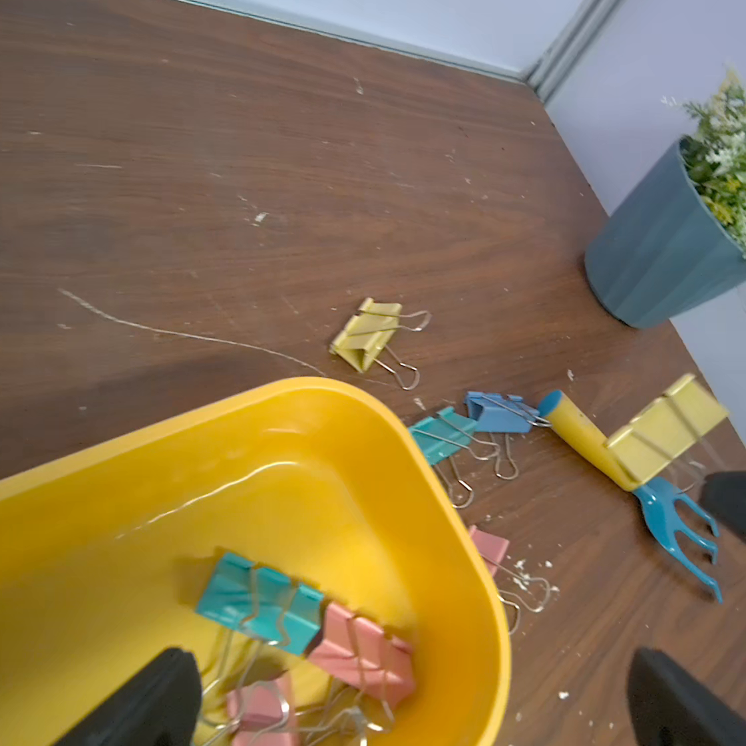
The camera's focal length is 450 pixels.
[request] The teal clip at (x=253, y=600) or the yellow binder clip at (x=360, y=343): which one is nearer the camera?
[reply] teal clip
